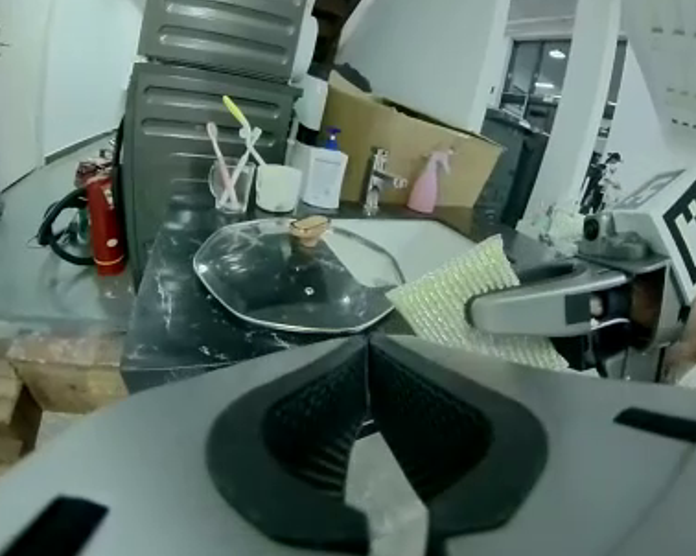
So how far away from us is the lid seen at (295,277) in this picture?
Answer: About 389 millimetres from the camera.
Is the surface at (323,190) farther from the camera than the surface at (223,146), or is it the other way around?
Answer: The surface at (223,146), by depth.
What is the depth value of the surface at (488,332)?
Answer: 179 millimetres or so.
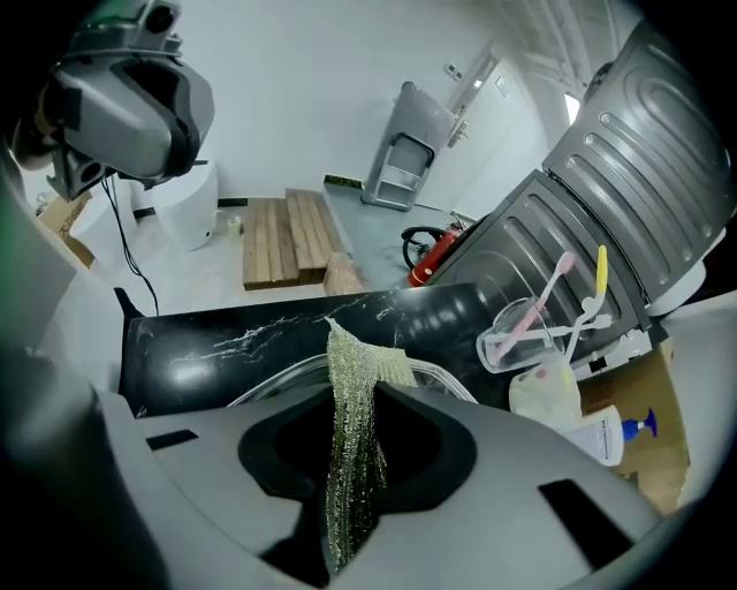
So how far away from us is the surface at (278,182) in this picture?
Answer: About 1309 millimetres from the camera.
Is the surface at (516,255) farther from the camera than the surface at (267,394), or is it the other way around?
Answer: The surface at (516,255), by depth.
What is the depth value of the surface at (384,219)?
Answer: 1599 millimetres or so.
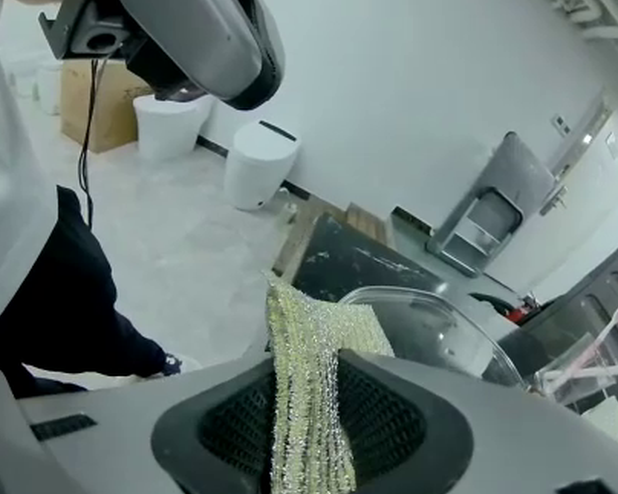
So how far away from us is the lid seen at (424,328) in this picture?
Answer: About 197 millimetres from the camera.
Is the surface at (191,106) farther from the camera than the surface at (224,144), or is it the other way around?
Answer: The surface at (224,144), by depth.
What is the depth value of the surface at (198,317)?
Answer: 1001 millimetres or so.
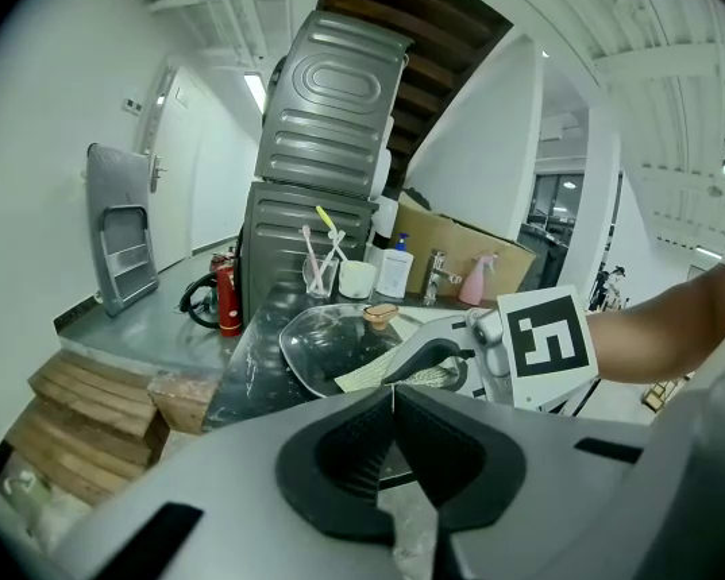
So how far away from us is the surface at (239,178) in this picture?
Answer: About 3139 millimetres from the camera.
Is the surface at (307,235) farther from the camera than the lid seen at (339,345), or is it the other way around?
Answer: The surface at (307,235), by depth.
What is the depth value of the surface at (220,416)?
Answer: 174 millimetres or so.
